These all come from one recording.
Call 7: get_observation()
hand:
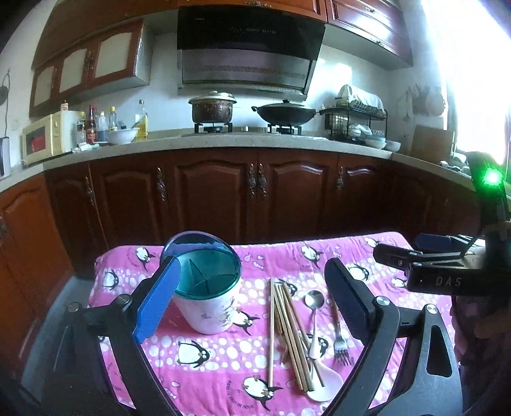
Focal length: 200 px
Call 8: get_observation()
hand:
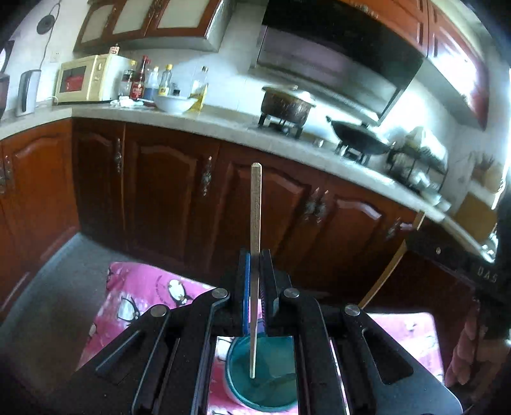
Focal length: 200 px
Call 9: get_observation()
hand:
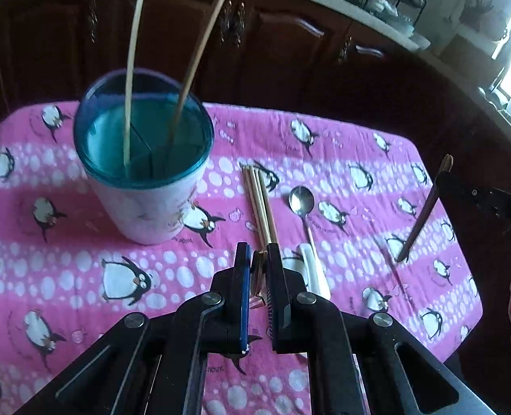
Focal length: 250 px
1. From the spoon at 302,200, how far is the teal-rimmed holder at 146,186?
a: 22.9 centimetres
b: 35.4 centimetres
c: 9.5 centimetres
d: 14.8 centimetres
a
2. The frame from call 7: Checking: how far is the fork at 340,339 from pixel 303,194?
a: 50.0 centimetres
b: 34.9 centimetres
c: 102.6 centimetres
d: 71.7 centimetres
d
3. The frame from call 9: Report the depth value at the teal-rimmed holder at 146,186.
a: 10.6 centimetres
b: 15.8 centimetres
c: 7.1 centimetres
b
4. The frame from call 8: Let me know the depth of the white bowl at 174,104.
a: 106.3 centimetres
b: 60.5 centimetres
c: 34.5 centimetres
b
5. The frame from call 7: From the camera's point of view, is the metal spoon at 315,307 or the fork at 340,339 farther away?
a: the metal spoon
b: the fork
a
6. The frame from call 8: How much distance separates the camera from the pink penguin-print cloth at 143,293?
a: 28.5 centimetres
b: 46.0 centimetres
a
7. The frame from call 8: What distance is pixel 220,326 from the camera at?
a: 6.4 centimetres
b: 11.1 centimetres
a
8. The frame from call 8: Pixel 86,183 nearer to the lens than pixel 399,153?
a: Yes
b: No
a
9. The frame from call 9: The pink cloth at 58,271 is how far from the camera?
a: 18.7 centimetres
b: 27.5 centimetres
a
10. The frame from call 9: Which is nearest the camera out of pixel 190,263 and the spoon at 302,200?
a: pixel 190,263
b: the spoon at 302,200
a
